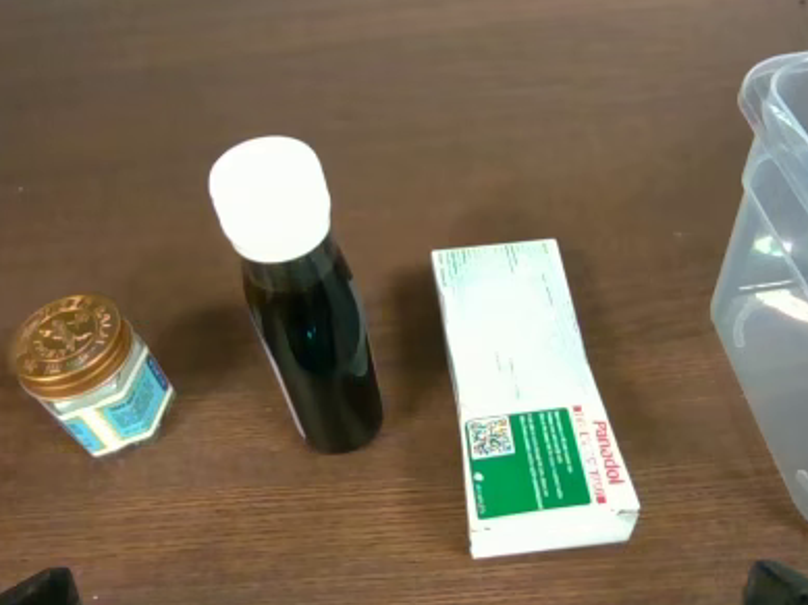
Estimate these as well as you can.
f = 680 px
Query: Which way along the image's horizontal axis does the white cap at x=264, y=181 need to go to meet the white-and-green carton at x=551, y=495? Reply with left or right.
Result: right
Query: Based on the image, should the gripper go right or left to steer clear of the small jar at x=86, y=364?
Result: right
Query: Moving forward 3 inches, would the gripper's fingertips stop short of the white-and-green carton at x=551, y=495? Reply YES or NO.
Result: YES
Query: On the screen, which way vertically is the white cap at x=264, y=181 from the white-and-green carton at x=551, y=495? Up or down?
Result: up
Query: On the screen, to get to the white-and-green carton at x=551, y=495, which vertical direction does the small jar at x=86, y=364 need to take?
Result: down
